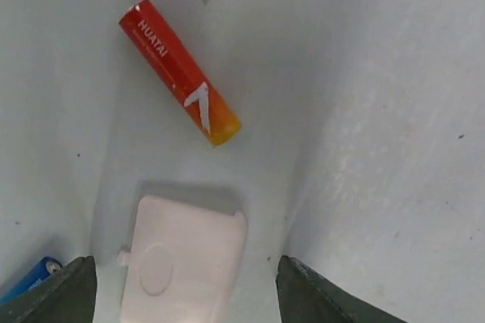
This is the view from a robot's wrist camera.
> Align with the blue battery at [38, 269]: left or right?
Left!
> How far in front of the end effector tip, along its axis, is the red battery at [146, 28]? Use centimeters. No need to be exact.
3 cm more.
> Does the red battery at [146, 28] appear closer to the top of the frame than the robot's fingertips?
Yes.
